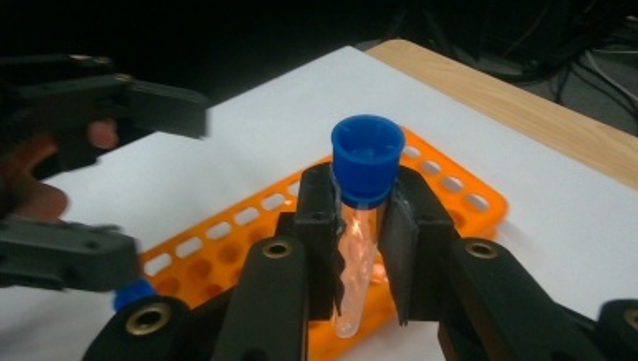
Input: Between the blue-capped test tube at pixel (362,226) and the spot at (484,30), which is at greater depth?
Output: the spot at (484,30)
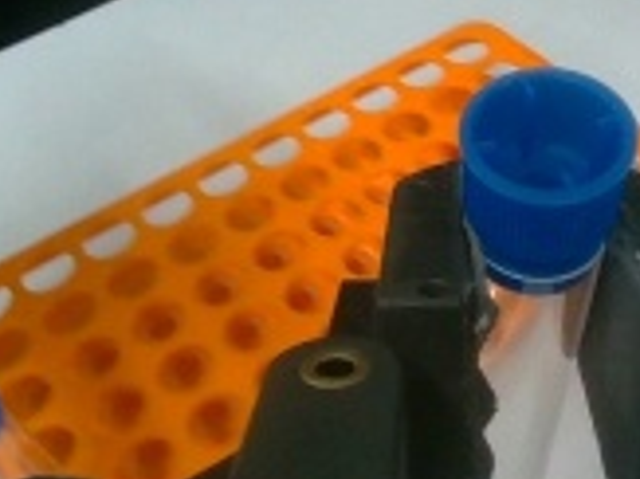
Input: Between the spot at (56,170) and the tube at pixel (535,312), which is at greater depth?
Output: the spot at (56,170)
